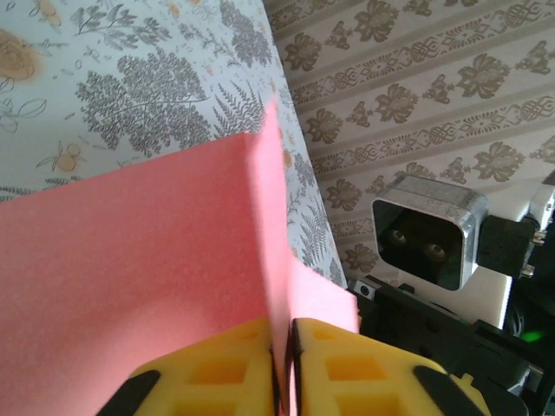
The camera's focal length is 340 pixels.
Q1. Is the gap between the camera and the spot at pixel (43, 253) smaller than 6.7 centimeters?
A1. no

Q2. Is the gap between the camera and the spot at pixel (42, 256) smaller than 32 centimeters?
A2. yes

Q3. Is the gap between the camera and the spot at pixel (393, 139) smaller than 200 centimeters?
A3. yes

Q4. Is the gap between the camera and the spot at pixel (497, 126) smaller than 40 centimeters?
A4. no

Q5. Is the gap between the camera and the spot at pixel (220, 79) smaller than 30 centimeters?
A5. no

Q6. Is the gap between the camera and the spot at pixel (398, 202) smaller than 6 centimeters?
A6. no

